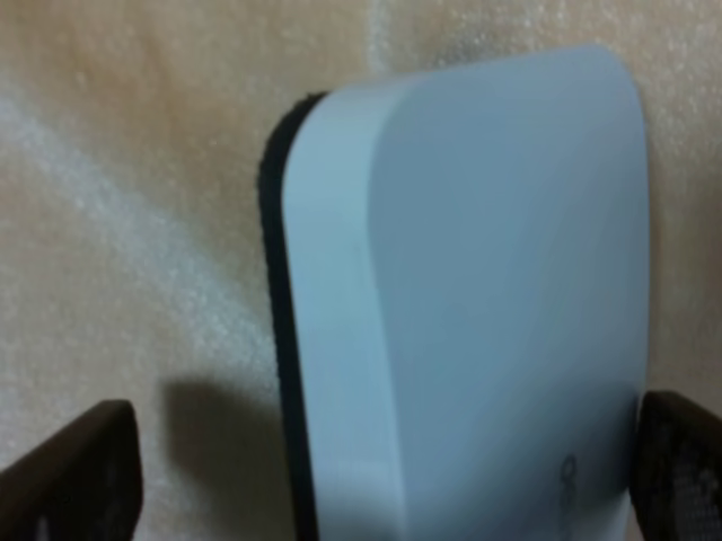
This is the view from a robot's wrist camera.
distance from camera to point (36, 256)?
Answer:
~12.2 centimeters
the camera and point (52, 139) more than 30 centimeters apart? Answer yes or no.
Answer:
no
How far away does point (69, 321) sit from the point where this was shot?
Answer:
~12.7 centimeters
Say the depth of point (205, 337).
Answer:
~13.0 centimeters
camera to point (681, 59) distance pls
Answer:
~11.9 centimeters
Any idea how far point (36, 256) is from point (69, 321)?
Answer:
~1.3 centimeters
